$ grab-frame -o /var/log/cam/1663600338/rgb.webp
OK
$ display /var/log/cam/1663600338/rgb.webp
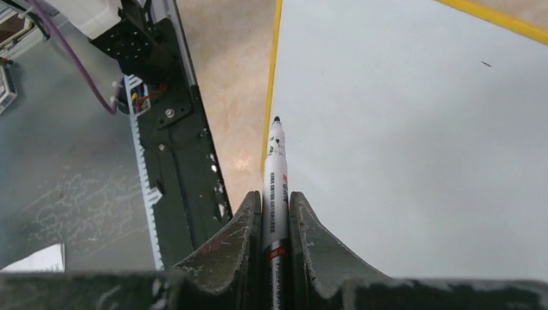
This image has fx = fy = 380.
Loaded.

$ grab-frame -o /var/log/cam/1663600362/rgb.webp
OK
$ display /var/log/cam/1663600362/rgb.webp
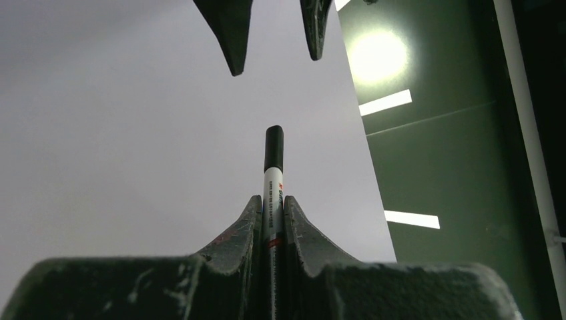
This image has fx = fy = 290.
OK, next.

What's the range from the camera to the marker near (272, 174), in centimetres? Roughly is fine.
15 cm
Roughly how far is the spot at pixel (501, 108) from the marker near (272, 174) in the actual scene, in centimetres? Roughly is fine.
145 cm
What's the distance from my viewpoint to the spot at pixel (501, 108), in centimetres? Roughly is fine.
123 cm
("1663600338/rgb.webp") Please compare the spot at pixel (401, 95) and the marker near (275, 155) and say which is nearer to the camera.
The marker near (275, 155)
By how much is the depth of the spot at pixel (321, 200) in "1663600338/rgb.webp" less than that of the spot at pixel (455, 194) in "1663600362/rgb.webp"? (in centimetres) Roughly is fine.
77 cm
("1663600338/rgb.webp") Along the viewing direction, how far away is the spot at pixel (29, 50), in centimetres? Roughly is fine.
80 cm
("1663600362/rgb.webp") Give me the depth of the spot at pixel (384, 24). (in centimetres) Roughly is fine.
111 cm
